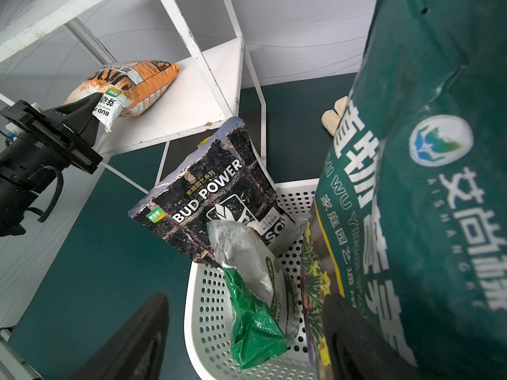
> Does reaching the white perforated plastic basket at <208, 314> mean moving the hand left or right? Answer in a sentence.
Relative to my fingers, the white perforated plastic basket at <208, 314> is on my left.
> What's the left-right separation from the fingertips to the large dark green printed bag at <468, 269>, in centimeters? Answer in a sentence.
The lateral shift required before the jaws line up with the large dark green printed bag at <468, 269> is 6.7cm right.
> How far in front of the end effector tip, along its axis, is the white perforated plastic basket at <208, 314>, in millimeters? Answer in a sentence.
Projected onto the approach axis, the distance from the fingertips to the white perforated plastic basket at <208, 314> comes to 146mm.
